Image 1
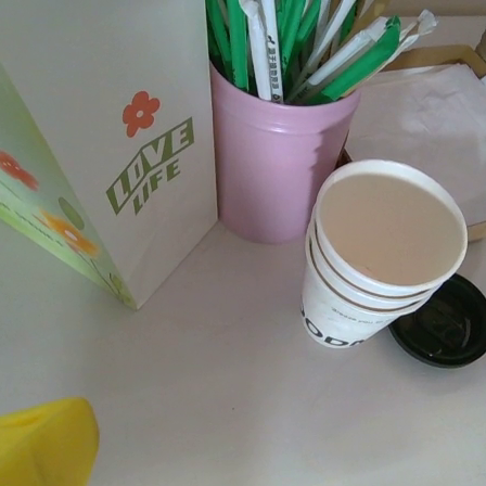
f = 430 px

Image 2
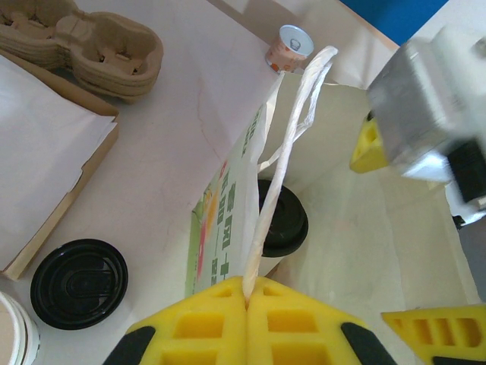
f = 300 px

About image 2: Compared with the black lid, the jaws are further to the right in the image.
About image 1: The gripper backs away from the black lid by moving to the left.
